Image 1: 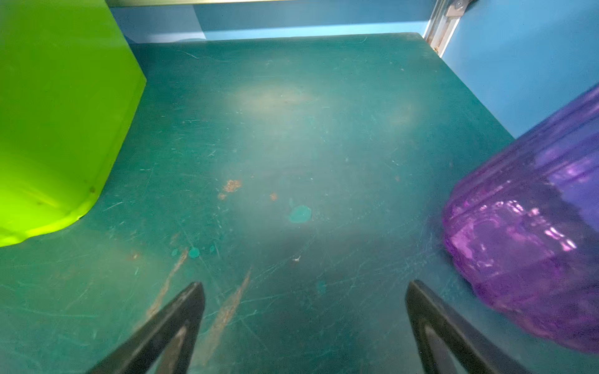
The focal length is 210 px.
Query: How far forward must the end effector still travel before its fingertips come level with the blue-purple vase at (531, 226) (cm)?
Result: 1.3 centimeters
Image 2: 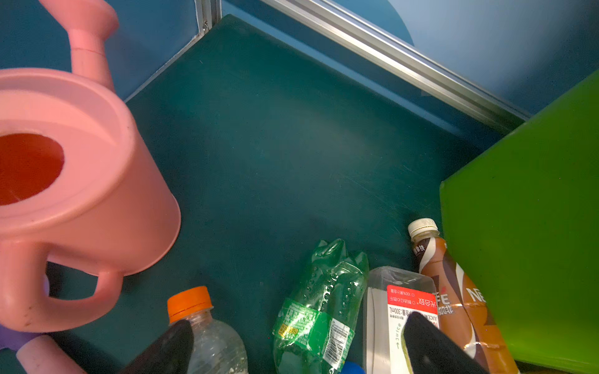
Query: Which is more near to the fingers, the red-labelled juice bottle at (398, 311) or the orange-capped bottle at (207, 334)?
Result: the orange-capped bottle
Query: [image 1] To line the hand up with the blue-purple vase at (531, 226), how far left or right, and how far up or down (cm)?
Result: right by 10.7 centimeters; up by 2.3 centimeters
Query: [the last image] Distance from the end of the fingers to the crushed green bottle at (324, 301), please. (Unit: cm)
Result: 10.1 centimeters
